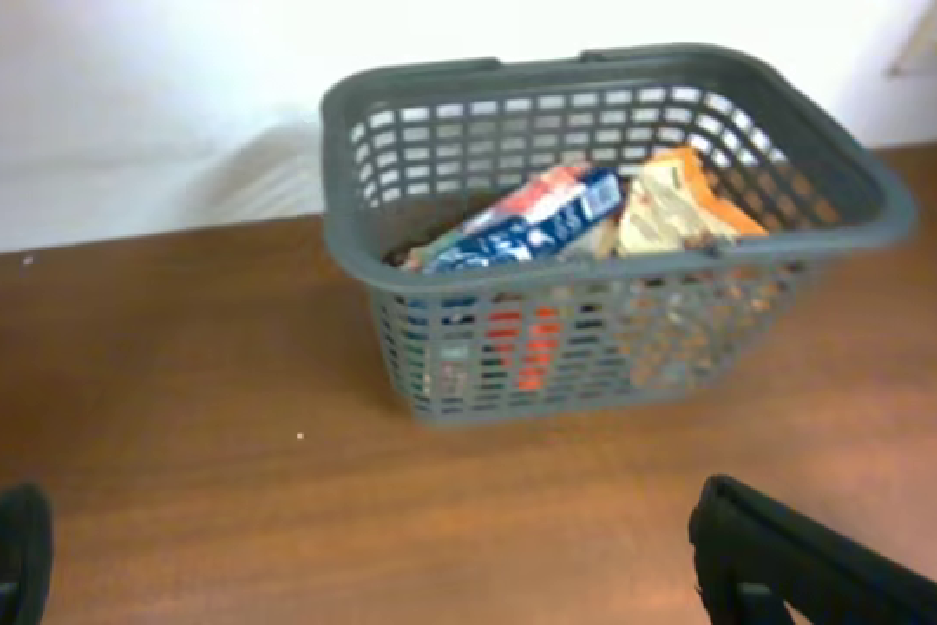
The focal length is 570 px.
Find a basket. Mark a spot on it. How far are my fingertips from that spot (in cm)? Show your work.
Where the fingertips would meet: at (403, 513), depth: about 9.5 cm
Basket: at (543, 337), depth: about 45.6 cm
Ahead = object depth - fingertip depth = 45.6 - 9.5 = 36.1 cm
Right of the fingertips: about 11.0 cm
Down from the fingertips: about -1.4 cm
Distance = sqrt(ahead^2 + right^2 + down^2) = sqrt(36.1^2 + 11.0^2 + (-1.4)^2) = 37.8 cm
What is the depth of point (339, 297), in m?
0.734
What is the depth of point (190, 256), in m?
0.792
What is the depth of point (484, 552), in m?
0.524
